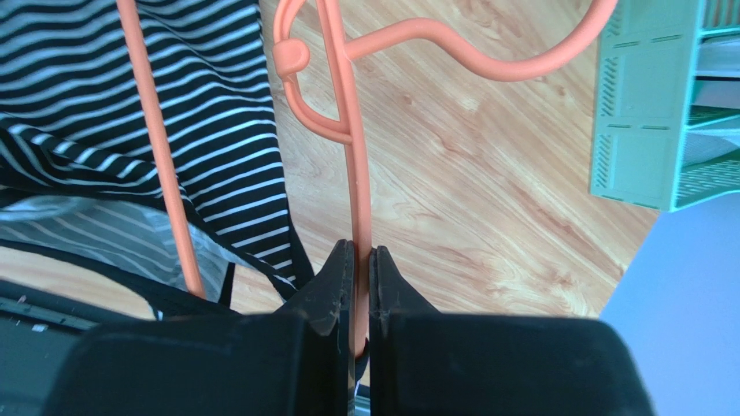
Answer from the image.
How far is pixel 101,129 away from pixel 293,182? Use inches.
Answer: 5.4in
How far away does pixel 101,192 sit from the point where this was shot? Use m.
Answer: 0.253m
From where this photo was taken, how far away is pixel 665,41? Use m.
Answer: 0.338m
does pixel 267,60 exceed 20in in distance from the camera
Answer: No
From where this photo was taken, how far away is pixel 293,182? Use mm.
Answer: 307mm
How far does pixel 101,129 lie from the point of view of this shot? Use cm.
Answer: 24.9cm
